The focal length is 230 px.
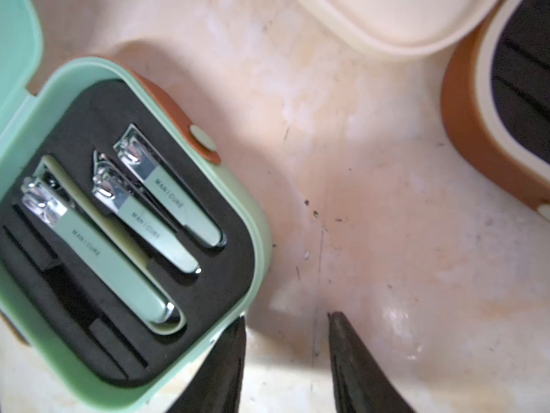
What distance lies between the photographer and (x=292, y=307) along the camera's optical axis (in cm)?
10.3

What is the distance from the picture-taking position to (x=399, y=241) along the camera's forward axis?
0.304 ft

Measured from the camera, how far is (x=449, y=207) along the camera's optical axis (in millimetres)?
88

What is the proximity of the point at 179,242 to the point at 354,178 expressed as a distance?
74mm

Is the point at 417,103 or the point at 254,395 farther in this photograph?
the point at 254,395

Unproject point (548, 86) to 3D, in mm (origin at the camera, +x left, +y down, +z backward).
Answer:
(-88, -36, -71)

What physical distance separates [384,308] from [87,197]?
0.13 m

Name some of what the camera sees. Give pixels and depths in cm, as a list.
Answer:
- floor (380,214): 9.3 cm

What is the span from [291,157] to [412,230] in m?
0.06

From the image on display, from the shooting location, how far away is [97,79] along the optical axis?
0.295 ft

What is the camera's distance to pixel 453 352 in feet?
0.30

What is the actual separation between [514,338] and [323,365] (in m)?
0.08

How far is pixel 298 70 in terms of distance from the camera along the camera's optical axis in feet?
0.30

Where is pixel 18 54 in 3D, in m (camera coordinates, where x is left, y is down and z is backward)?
(0.111, -0.061, -0.103)

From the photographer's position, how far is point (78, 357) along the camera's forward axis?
4.23 inches

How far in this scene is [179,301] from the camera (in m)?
0.10

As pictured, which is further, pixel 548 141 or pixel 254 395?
pixel 254 395
